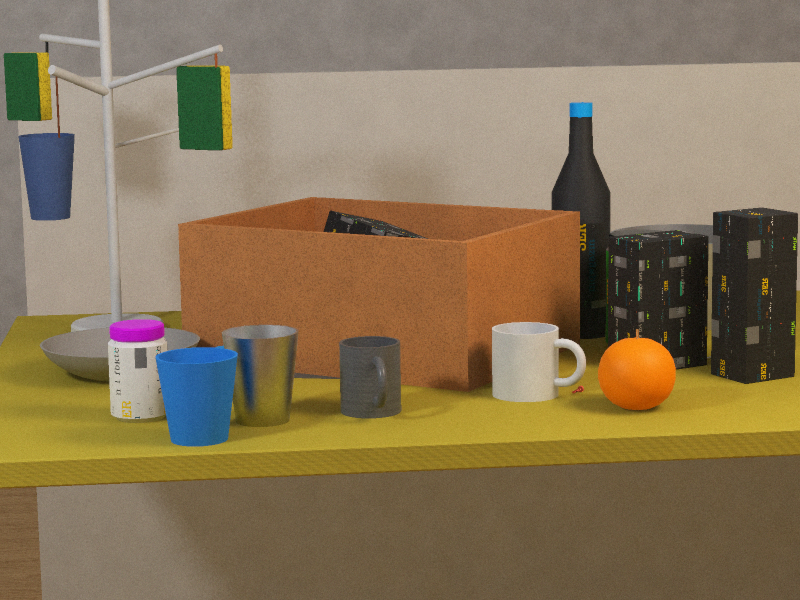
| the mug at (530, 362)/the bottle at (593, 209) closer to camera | The mug. |
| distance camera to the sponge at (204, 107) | 2.4 m. |
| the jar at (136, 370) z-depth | 2.0 m. |
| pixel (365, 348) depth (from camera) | 2.0 m. |
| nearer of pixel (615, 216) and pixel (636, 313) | Pixel (636, 313). |
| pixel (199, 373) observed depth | 1.9 m. |
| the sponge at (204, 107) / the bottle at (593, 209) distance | 0.5 m. |
